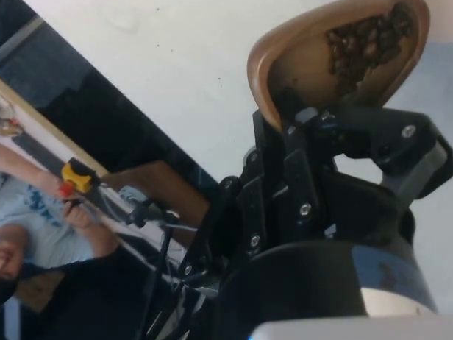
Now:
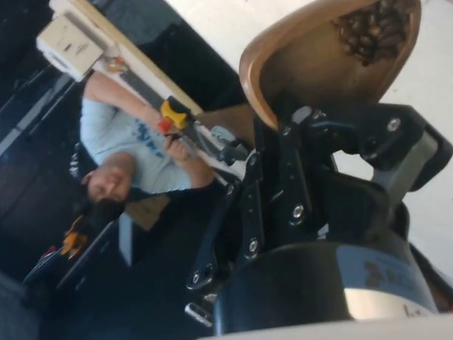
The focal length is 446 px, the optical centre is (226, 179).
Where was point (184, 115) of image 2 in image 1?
[88, 177]
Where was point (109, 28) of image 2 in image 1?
[3, 88]
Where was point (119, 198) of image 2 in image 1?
[10, 276]
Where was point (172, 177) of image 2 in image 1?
[71, 248]
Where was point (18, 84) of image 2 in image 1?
out of view
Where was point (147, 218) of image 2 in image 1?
[38, 298]
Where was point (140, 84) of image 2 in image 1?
[37, 147]
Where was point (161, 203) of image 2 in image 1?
[54, 280]
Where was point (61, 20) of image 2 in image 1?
out of view
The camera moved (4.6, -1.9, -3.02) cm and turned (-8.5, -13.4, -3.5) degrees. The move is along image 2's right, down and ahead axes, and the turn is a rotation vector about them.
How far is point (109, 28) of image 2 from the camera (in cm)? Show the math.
In image 1: (3, 88)
Lens distortion: small
Corrected for the turn = (3, 88) rotated by (8.5, 13.4, 3.5) degrees = (123, 17)
Disparity in x = 123 − 109 = 14 px
Pixels from centre = 123 − 226 = -103 px
Depth = (focal length × move right − pixels from centre × move ahead) ÷ disparity = (446 × 4.6 − (-103) × (-3.02)) ÷ 14 = (2051.6 − 311.06) ÷ 14 = 1740.54 ÷ 14 = 124.3 cm
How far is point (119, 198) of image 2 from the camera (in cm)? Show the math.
In image 1: (10, 276)
Lens distortion: small
Corrected for the turn = (10, 276) rotated by (8.5, 13.4, 3.5) degrees = (127, 194)
Disparity in x = 127 − 119 = 8 px, too small to triangulate
Depth by eye ≈ 181.6 cm
